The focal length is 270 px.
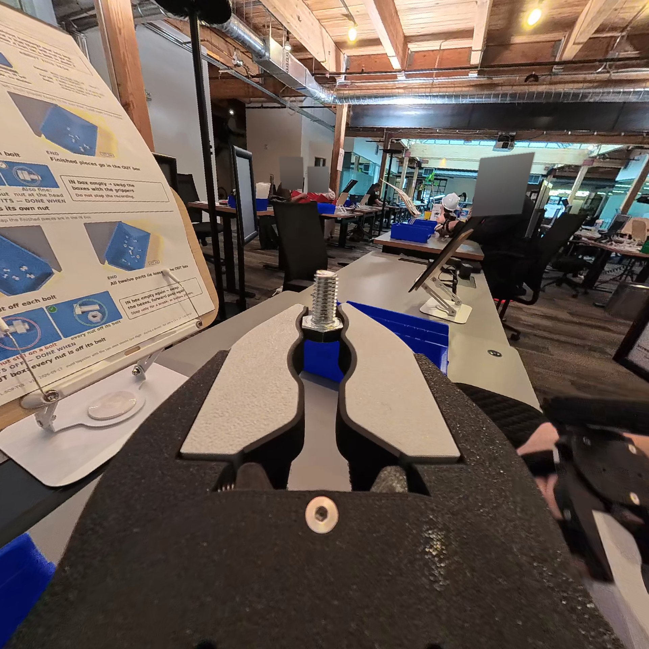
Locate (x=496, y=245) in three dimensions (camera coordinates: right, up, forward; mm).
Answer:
(1244, 568, 1967)

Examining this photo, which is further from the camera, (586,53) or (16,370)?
(586,53)

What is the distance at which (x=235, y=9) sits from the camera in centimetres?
397.7

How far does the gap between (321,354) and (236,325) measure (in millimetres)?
309

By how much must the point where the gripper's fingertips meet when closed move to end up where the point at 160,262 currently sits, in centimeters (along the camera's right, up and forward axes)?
(-23.9, 8.2, 25.4)

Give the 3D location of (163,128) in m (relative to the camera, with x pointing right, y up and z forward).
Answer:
(-2.560, 3.114, 4.328)

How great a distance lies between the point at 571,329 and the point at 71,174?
3.81 m

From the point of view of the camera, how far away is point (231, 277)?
2.81 metres

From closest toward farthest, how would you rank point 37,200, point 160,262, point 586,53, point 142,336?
point 37,200
point 142,336
point 160,262
point 586,53

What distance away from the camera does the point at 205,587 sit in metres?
0.04

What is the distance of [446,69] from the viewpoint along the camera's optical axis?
4.56 m

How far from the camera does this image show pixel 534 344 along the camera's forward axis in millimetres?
2435

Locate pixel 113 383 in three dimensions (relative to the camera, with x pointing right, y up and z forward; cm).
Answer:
(-37.3, -10.4, 48.1)

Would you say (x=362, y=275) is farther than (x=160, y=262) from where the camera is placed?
Yes

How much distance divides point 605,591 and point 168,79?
20.437 feet

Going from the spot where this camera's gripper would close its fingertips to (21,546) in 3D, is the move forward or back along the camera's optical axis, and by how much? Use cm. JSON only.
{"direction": "forward", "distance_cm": 4.9}

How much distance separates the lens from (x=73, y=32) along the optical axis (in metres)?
2.99

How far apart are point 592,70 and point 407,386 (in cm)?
684.1

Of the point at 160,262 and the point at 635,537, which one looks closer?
the point at 635,537

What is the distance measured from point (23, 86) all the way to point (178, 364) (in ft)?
1.42

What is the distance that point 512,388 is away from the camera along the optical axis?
1.952ft

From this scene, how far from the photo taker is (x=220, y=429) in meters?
0.07

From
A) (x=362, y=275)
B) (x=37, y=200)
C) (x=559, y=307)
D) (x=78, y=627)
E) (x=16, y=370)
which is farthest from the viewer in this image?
(x=559, y=307)

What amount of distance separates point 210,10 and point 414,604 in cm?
236.1

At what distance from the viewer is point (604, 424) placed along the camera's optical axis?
0.699ft

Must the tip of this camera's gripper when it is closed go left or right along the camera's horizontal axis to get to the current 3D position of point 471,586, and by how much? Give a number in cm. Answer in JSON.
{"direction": "right", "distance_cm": 2.3}

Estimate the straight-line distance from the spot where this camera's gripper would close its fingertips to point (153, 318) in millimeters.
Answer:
333
